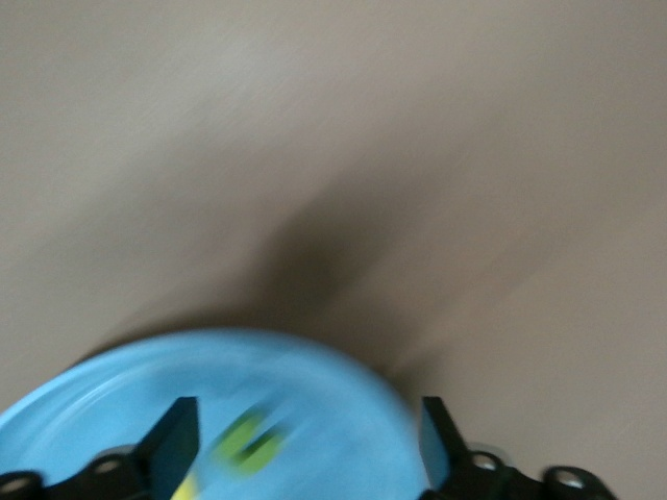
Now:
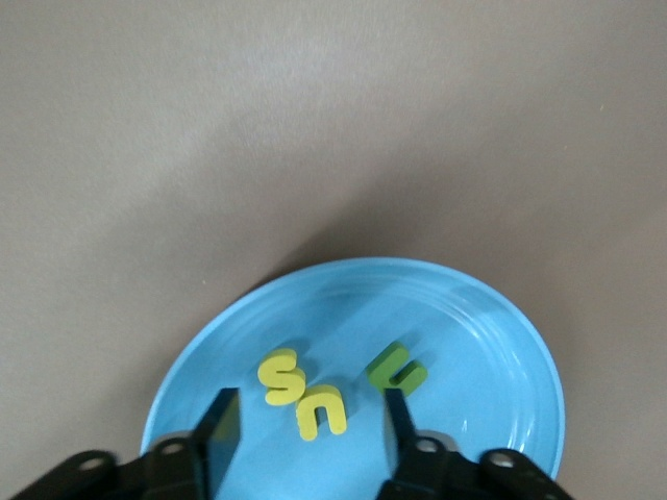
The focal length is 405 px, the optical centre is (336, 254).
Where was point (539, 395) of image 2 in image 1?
[398, 466]
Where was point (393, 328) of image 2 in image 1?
[236, 402]
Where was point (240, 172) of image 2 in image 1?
[44, 240]
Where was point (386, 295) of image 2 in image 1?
[222, 369]
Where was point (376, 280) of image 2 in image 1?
[207, 356]
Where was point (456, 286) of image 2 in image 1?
[295, 362]
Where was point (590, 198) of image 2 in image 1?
[452, 256]
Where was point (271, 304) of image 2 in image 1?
[82, 388]
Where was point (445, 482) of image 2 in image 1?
on the gripper
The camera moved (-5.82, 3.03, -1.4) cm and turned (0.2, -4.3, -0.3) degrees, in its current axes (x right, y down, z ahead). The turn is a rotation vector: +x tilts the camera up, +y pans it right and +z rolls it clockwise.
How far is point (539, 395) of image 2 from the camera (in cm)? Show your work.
Match in image 1: (398, 466)
Lens distortion: small
Corrected for the turn = (398, 466) rotated by (-0.2, 4.3, 0.3) degrees = (429, 471)
Disparity in x = 429 - 539 = -110 px
Pixels from centre = 429 - 336 = 93 px
Depth = (focal length * move right - pixels from centre * move ahead) / disparity = (405 * (-5.82) - 93 * (-1.4)) / (-110) = (-2357.1 - (-130.2)) / (-110) = -2226.9 / (-110) = 20.2 cm
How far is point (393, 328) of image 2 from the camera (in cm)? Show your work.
Match in image 1: (236, 402)
Lens distortion: small
Corrected for the turn = (236, 402) rotated by (-0.2, 4.3, 0.3) degrees = (267, 401)
Disparity in x = 267 - 393 = -126 px
Pixels from centre = 267 - 336 = -69 px
Depth = (focal length * move right - pixels from centre * move ahead) / disparity = (405 * (-5.82) - (-69) * (-1.4)) / (-126) = (-2357.1 - 96.6) / (-126) = -2453.7 / (-126) = 19.5 cm
